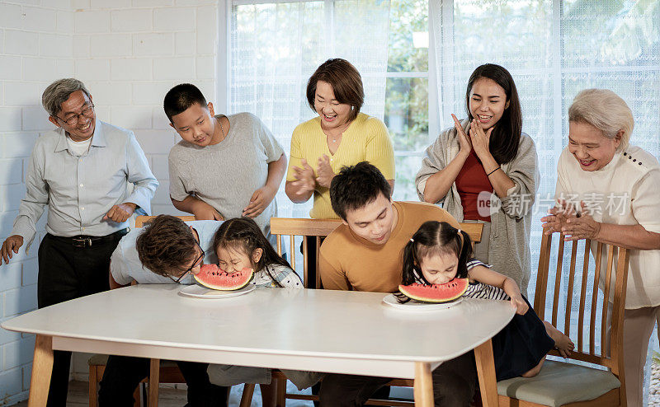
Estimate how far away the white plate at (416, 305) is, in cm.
210.7
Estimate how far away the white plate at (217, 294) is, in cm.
241.8
